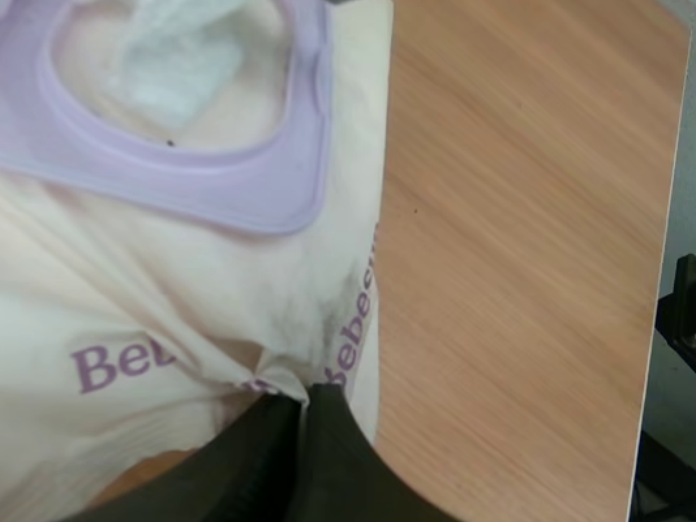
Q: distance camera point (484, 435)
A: 193 mm.
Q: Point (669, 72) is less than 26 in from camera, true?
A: Yes.
